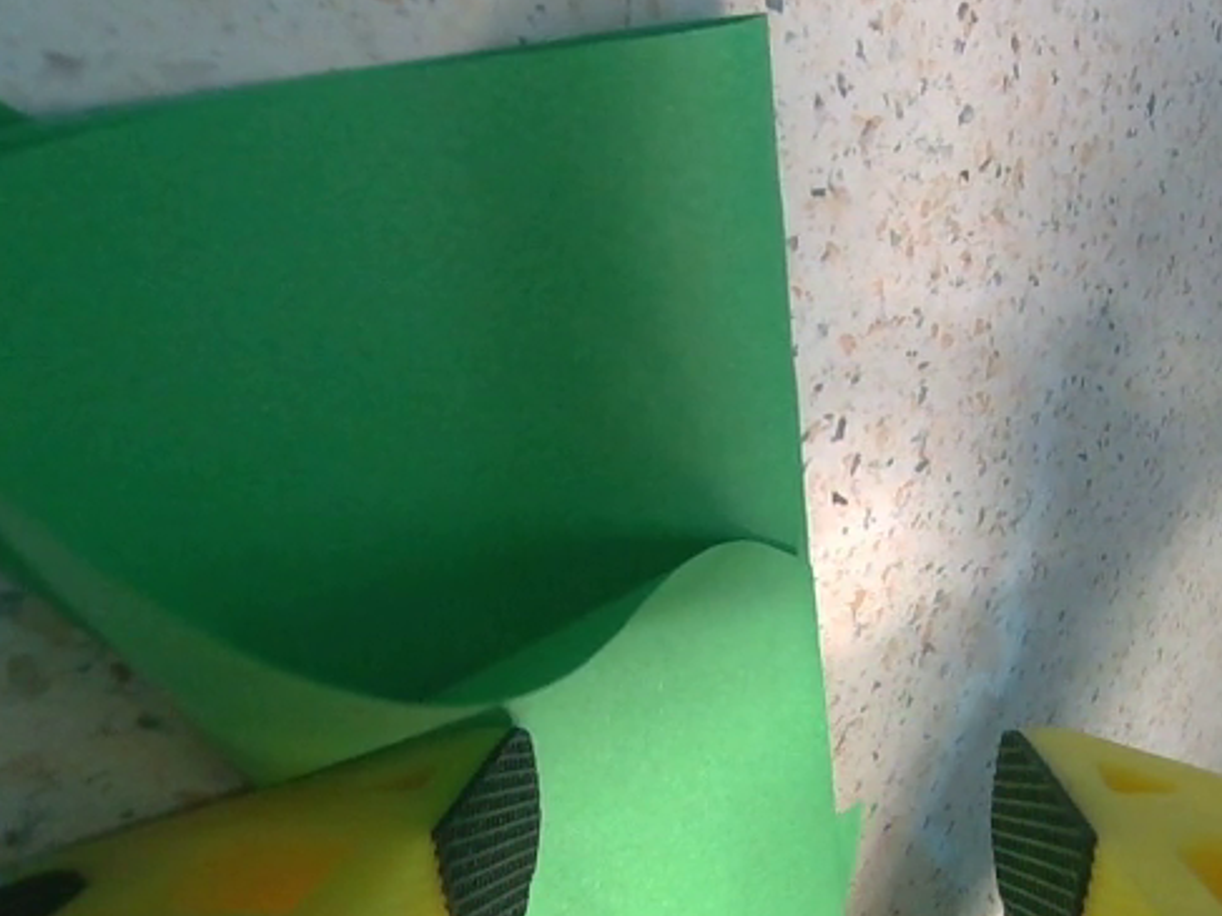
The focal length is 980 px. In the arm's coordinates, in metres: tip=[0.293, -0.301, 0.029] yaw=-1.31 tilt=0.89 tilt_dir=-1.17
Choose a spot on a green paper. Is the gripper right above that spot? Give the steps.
Green paper: at (375, 390)
Going straight down, the gripper lands at: (626, 695)
Offset right in the image ≈ -0.022 m
Offset up in the image ≈ 0.041 m
Image right, in the arm's axes = (cos(yaw), sin(yaw)) = (cos(-1.31), sin(-1.31)) = (0.258, -0.966)
Image up, in the arm's axes = (-sin(yaw), cos(yaw)) = (0.966, 0.258)
Move = offset right × image right + offset up × image up = -0.022 × (0.258, -0.966) + 0.041 × (0.966, 0.258) = (0.034, 0.032) m
Goal = tip + move = (0.293, -0.301) + (0.034, 0.032) = (0.327, -0.269) m
Length of the move = √(0.034² + 0.032²) = 0.047 m
Lined up (within 0.02 m)? 0.047 ≥ 0.02, so no
